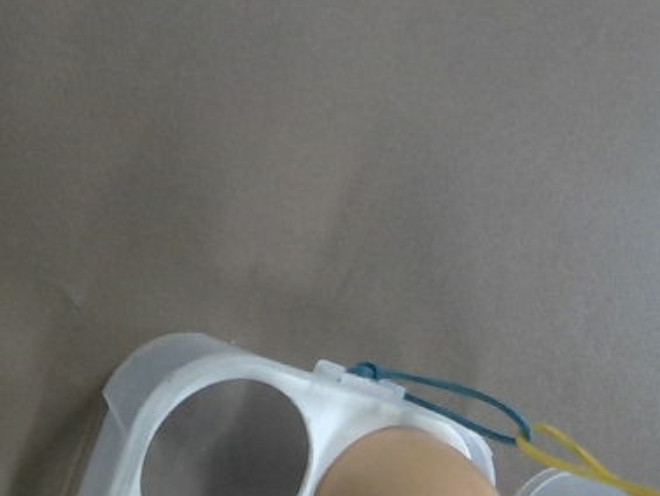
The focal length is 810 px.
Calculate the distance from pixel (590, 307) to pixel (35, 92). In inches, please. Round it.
7 in
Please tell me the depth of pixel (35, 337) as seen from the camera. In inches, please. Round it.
7 in
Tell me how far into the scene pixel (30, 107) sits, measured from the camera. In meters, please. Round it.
0.18 m
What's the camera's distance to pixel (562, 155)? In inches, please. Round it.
10 in
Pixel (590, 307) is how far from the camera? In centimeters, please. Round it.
28 cm
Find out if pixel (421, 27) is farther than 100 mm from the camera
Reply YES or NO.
YES
